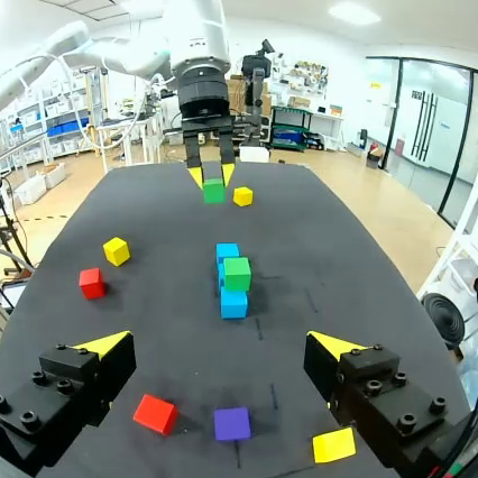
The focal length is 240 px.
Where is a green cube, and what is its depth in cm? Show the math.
Position in the image: (237, 268)
Edge pixels: (237, 257), (237, 290)
Span in pixels = 290 - 257 = 33 px
Real span ~ 4.0 cm
Distance from the camera = focal length * real span / span in pixels = 240 * 4.0 / 33 = 29.1 cm
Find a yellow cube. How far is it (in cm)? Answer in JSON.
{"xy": [117, 254], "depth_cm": 34.7}
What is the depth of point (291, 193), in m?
0.585
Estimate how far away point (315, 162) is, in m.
3.351
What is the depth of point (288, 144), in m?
3.632
